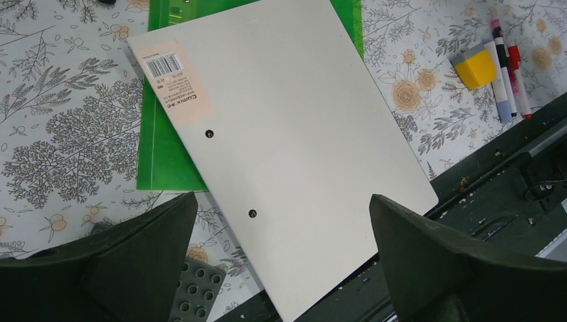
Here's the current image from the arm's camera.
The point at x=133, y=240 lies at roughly 3.5 inches from the camera.
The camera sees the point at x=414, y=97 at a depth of 14.9 inches.
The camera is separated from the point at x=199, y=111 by 11.0 inches.
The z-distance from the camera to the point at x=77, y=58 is 11.3 inches.
